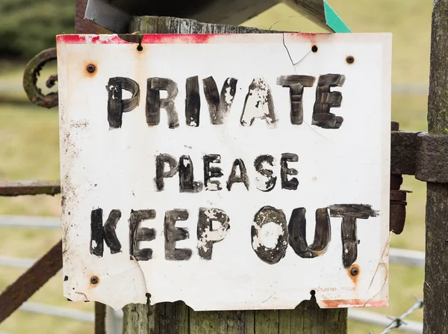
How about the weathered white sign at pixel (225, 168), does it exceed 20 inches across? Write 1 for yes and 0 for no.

0

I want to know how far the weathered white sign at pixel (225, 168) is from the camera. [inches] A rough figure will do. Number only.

30

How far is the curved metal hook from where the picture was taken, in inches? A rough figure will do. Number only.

36

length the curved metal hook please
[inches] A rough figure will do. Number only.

2

